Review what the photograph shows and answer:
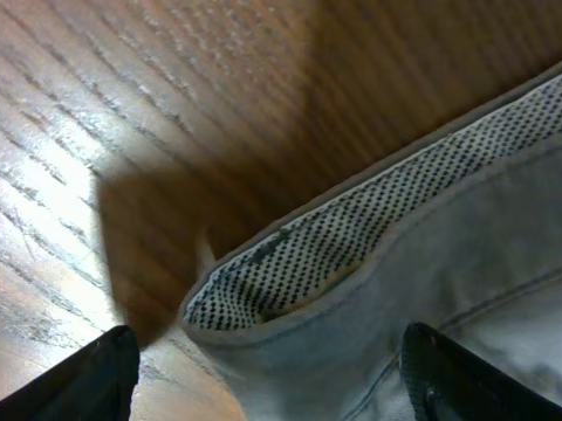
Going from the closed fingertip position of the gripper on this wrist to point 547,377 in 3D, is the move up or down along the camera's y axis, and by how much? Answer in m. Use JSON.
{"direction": "down", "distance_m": 0.018}

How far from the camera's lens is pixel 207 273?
0.283 ft

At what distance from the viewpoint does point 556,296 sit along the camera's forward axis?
0.348 ft

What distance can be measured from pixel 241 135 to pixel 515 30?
0.211 feet

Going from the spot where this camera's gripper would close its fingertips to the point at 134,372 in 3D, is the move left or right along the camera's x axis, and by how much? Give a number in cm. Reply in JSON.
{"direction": "left", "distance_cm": 3.4}

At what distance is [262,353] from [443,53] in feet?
0.242

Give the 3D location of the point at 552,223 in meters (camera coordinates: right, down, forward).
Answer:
(0.069, 0.003, 0.098)

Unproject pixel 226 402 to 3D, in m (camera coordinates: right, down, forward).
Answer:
(-0.016, 0.056, 0.110)

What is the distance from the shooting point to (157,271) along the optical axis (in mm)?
92

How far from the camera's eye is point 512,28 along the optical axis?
8.4cm

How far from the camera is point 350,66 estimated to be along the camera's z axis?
8.2 cm

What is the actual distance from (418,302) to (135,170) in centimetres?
7.5

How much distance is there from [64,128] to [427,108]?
7.9cm

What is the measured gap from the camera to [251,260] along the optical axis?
0.087 m

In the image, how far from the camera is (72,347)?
0.096m

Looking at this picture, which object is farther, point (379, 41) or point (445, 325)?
point (445, 325)

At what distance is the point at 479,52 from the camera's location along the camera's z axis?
8.4 centimetres

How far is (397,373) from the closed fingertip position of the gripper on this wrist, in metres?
0.035

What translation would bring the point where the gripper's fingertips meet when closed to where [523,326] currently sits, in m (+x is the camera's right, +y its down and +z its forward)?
(0.072, -0.001, 0.013)

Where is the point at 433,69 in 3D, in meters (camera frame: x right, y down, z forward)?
(0.034, -0.031, 0.084)

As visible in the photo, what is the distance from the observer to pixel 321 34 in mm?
79

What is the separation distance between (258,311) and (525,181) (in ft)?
0.236

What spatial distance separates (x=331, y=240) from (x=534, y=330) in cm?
7.0
